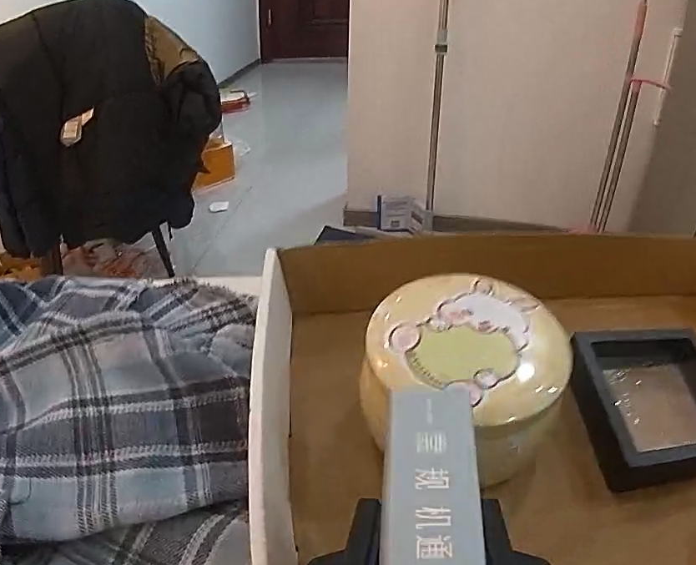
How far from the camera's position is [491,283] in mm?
183

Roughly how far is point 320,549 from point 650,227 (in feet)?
5.034

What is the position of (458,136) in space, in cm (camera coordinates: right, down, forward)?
(32.0, -45.4, 150.0)

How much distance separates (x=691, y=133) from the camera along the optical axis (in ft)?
3.594

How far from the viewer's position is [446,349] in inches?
6.19

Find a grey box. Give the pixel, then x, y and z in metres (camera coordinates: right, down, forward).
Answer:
(434, 528), at (0.015, 0.043, 0.082)

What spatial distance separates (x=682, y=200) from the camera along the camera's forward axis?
1146mm

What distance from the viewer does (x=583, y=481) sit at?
0.544 feet

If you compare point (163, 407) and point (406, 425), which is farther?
point (163, 407)

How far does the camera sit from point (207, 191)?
2.080m

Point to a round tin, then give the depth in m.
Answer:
(471,361), 0.154 m

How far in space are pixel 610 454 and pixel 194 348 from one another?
168mm

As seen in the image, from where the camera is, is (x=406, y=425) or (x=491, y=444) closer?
(x=406, y=425)

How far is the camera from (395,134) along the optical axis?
60.66 inches

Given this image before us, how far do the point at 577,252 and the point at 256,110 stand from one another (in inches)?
117.81

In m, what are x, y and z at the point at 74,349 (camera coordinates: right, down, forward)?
(-0.119, 0.023, 0.198)

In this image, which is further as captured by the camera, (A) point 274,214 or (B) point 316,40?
(B) point 316,40

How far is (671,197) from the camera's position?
121.1cm

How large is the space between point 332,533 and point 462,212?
5.147 ft
